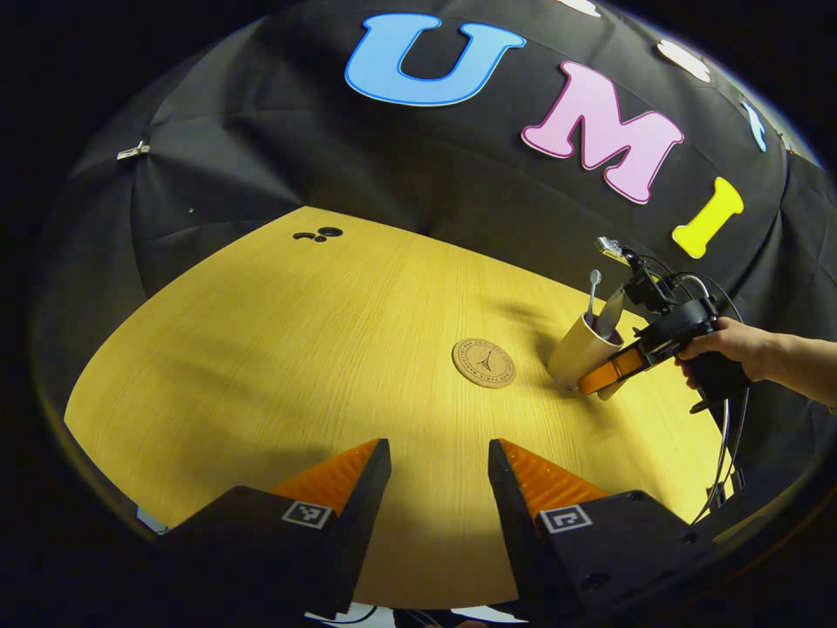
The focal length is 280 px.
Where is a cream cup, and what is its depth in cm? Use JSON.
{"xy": [578, 353], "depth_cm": 34.8}
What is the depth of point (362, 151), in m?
0.47
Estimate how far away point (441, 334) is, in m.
0.38
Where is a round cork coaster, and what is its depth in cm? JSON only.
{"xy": [483, 362], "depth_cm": 36.0}
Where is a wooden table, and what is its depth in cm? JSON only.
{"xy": [281, 349], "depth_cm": 25.8}
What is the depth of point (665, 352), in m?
0.26
